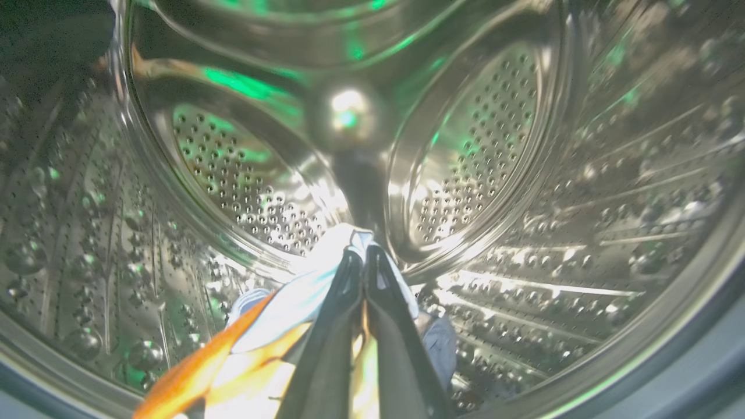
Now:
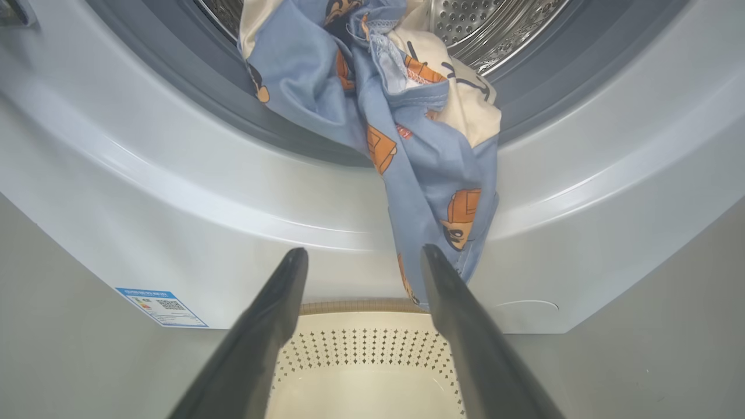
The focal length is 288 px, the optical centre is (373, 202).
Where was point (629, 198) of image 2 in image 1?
out of view
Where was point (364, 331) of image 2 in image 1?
out of view
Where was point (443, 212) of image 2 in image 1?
out of view
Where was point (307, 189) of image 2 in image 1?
out of view
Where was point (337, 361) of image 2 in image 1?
out of view
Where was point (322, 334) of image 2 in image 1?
out of view
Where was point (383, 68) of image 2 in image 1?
out of view
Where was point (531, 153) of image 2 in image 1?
out of view
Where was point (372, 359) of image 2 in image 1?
out of view
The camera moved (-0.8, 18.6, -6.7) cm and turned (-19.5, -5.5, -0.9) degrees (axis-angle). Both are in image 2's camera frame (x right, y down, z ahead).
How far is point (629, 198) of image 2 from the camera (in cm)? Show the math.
Same point in image 1: out of view, so can't triangulate
Depth by eye ≈ 20.6 cm
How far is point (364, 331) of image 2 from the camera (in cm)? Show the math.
Same point in image 1: out of view, so can't triangulate
Depth by eye ≈ 34.3 cm
